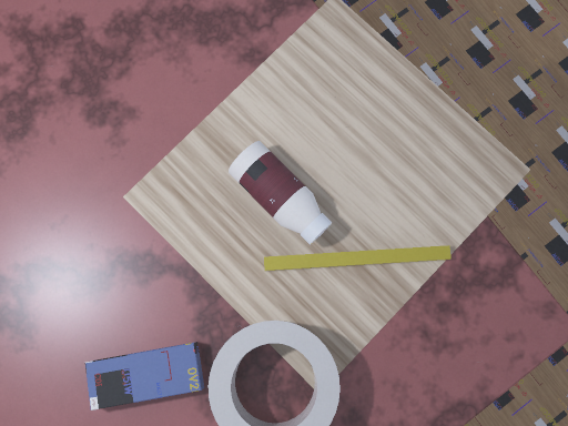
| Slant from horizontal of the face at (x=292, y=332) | 0° |
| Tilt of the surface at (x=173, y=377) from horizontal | 0° |
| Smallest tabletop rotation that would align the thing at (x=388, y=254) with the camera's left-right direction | 4° |
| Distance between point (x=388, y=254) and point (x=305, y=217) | 4 inches |
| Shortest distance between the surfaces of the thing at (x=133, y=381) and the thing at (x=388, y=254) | 4 inches |
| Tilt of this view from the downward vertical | 10° |
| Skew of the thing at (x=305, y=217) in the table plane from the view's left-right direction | 46° |
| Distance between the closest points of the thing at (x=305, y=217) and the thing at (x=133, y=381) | 5 inches |
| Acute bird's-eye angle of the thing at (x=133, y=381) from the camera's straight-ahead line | 80° |
